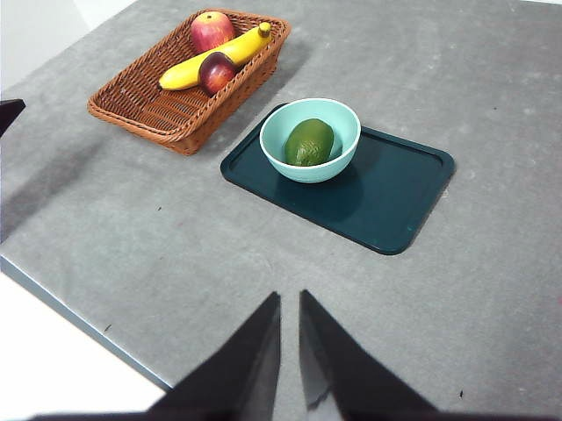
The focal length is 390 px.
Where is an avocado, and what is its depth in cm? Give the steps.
Location: (309, 143)
Endpoints: (285, 142), (333, 142)
Apparent span = 333 - 285 = 48 px
Physical span ≈ 5.7 cm
Distance from the camera = focal length × physical span / apparent span = 390 × 5.7 / 48 = 46.3 cm
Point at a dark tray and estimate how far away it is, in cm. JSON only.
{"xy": [399, 206], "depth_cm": 45.2}
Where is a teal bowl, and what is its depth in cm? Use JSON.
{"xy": [338, 163], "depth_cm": 43.8}
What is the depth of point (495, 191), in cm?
45.0
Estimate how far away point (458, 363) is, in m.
0.348
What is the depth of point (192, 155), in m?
0.559
